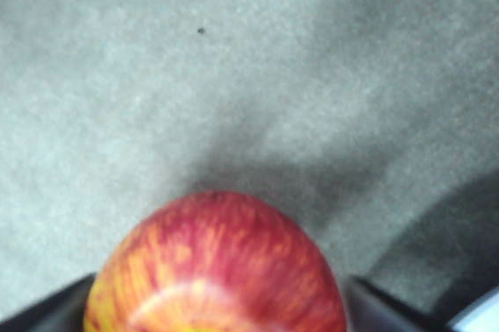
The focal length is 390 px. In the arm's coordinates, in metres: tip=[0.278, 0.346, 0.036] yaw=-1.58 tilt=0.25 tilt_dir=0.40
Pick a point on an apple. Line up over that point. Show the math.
Apple: at (214, 304)
Where the gripper would land: (224, 282)
Offset right in the image ≈ 0.002 m
Offset up in the image ≈ 0.009 m, ignoring height (the point only appears below the landing spot because of the viewpoint)
Image right, in the arm's axes = (cos(yaw), sin(yaw)) = (cos(-1.58), sin(-1.58)) = (-0.009, -1.000)
Image up, in the arm's axes = (-sin(yaw), cos(yaw)) = (1.000, -0.009)
Move = offset right × image right + offset up × image up = 0.002 × (-0.009, -1.000) + 0.009 × (1.000, -0.009) = (0.009, -0.002) m
Target = tip + move = (0.278, 0.346) + (0.009, -0.002) = (0.287, 0.344) m
Distance to move = √(0.009² + (-0.002)²) = 0.009 m
Lined up before the move (within 0.02 m)? 0.009 < 0.02, so yes
